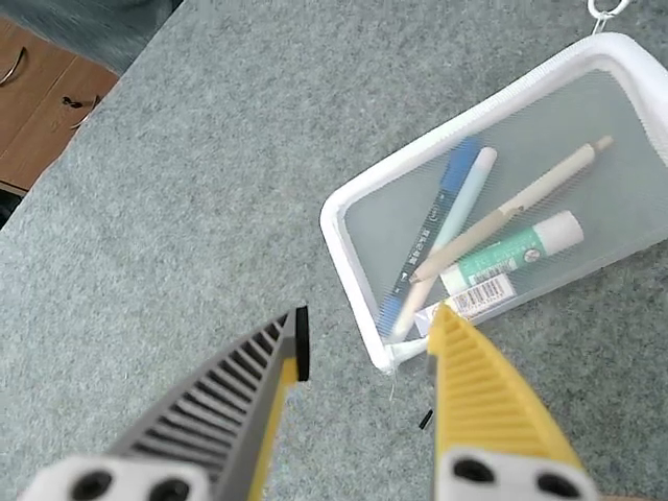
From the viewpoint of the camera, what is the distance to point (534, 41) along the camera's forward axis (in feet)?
1.044

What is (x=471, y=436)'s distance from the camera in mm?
85

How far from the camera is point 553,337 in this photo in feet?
0.886

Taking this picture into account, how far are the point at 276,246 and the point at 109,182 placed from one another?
0.644 feet

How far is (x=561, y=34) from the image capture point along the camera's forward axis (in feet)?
1.025

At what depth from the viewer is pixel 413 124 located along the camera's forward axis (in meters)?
0.337

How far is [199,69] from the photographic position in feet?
1.426

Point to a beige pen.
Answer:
(524, 201)

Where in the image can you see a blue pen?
(430,225)

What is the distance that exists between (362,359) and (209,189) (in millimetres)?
192

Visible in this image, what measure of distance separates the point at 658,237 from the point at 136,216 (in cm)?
38.5

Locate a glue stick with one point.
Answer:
[514, 252]

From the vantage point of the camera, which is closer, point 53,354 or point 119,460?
point 119,460

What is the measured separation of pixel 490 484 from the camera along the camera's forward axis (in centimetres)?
7.0

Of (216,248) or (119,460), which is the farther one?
(216,248)

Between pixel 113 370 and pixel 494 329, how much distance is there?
0.977ft

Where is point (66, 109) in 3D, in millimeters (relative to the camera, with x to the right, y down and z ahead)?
(-731, -387, 1363)

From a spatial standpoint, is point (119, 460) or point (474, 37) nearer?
point (119, 460)

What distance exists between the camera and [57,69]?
1.283 m

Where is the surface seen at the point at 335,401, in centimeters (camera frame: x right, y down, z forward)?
(0.9, 10.2, 31.0)
